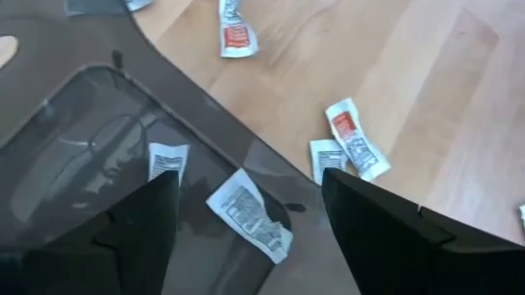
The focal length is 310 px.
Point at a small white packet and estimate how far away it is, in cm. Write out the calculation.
Location: (235, 202)
Opposite edges: (222, 184), (288, 250)
Span in pixels = sqrt((288 - 222)**2 + (250 - 184)**2) = 93 px
True span ~ 5.8 cm
Distance from the camera = focal length * true span / span in pixels = 310 * 5.8 / 93 = 19.3 cm
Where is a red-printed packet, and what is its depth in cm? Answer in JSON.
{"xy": [239, 40], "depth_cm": 21.8}
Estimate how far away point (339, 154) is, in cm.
22.3
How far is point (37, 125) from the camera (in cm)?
17.9
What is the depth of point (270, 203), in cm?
20.5
